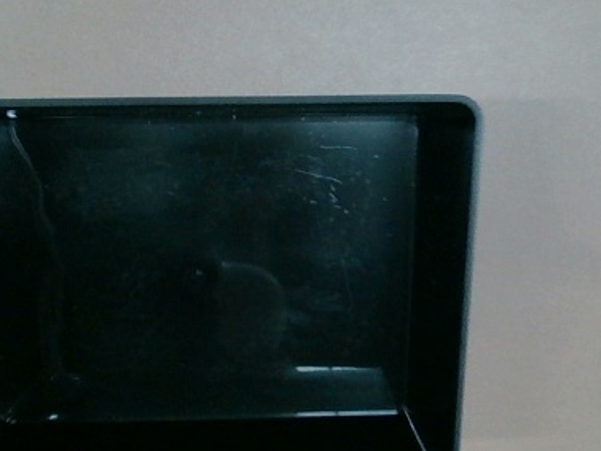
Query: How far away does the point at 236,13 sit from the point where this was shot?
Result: 39.7 cm.
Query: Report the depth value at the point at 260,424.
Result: 44.7 cm.
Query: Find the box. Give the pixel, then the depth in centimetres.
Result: 200,294, 43.3 cm
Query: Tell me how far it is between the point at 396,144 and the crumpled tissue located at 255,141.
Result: Crumpled tissue not found.
